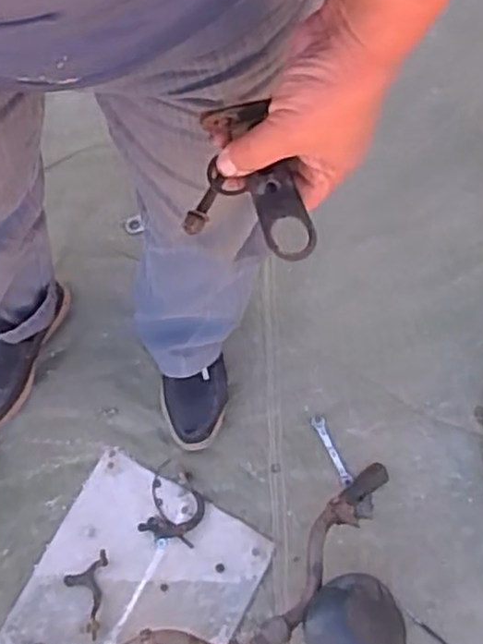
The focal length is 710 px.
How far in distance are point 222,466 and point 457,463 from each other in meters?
0.355

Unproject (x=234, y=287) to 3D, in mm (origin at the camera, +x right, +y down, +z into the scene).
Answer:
(-11, -43, 902)

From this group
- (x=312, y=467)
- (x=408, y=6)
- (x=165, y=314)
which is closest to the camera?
(x=408, y=6)

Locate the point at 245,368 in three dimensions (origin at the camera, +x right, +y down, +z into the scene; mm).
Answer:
(4, 74, 1148)

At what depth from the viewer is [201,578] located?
102.9 centimetres

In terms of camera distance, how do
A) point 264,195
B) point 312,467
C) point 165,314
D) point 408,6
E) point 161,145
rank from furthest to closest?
point 312,467 → point 165,314 → point 161,145 → point 264,195 → point 408,6

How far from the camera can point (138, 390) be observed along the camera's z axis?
3.693ft

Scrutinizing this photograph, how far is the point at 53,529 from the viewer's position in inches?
40.76

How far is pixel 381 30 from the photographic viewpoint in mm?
399

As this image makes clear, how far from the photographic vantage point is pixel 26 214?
2.665 feet

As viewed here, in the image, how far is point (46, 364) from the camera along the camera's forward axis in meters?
1.141

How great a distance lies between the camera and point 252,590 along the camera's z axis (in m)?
1.026

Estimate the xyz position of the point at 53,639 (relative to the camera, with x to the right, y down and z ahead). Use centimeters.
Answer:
(-26.8, 44.9, 99.7)

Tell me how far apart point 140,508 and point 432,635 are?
450 millimetres

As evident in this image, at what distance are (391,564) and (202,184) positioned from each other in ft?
2.185

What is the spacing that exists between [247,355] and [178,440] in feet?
0.572

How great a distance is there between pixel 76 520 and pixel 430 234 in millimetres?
745

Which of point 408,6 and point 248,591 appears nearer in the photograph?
point 408,6

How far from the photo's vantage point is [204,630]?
100.7cm

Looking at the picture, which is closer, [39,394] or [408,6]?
[408,6]

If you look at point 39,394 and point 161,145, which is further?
point 39,394

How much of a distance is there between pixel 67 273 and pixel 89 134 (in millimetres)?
260

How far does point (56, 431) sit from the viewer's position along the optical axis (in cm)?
110.1
